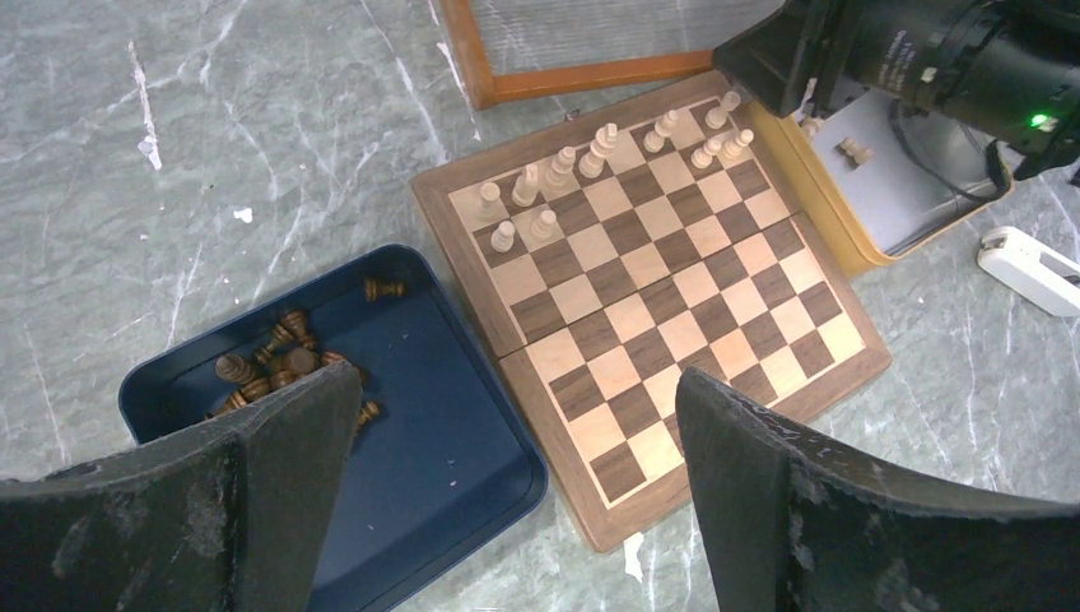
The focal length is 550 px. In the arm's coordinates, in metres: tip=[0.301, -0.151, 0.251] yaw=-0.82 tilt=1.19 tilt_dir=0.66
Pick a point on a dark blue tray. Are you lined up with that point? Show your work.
Dark blue tray: at (443, 481)
Going straight down, the gripper lands at: (452, 433)
Offset right in the picture ≈ -0.003 m
Offset up in the picture ≈ -0.031 m
Picture right, in the arm's axes = (cos(yaw), sin(yaw)) = (cos(-0.82), sin(-0.82)) = (0.682, -0.731)
Picture up, in the arm's axes = (-sin(yaw), cos(yaw)) = (0.731, 0.682)
Move = offset right × picture right + offset up × picture up = -0.003 × (0.682, -0.731) + (-0.031) × (0.731, 0.682) = (-0.025, -0.019) m
Goal = tip + move = (0.301, -0.151) + (-0.025, -0.019) = (0.276, -0.170) m
Length of the move = √((-0.025)² + (-0.019)²) = 0.031 m
Lined up (within 0.02 m)? 0.031 ≥ 0.02, so no
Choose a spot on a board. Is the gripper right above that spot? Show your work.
Board: at (680, 277)
Going straight down, the gripper lands at: (452, 433)
Offset right in the picture ≈ 0.164 m
Offset up in the picture ≈ 0.118 m
Picture right, in the arm's axes = (cos(yaw), sin(yaw)) = (cos(-0.82), sin(-0.82)) = (0.682, -0.731)
Picture up, in the arm's axes = (-sin(yaw), cos(yaw)) = (0.731, 0.682)
Move = offset right × picture right + offset up × picture up = 0.164 × (0.682, -0.731) + 0.118 × (0.731, 0.682) = (0.198, -0.039) m
Goal = tip + move = (0.301, -0.151) + (0.198, -0.039) = (0.499, -0.190) m
Length of the move = √(0.198² + (-0.039)²) = 0.202 m
Lined up (within 0.02 m)? 0.202 ≥ 0.02, so no
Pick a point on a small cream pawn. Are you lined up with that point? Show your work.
Small cream pawn: at (657, 137)
Going straight down, the gripper lands at: (452, 433)
Offset right in the picture ≈ 0.144 m
Offset up in the picture ≈ 0.228 m
Picture right, in the arm's axes = (cos(yaw), sin(yaw)) = (cos(-0.82), sin(-0.82)) = (0.682, -0.731)
Picture up, in the arm's axes = (-sin(yaw), cos(yaw)) = (0.731, 0.682)
Move = offset right × picture right + offset up × picture up = 0.144 × (0.682, -0.731) + 0.228 × (0.731, 0.682) = (0.265, 0.050) m
Goal = tip + move = (0.301, -0.151) + (0.265, 0.050) = (0.566, -0.101) m
Length of the move = √(0.265² + 0.050²) = 0.270 m
Lined up (within 0.02 m)? 0.270 ≥ 0.02, so no
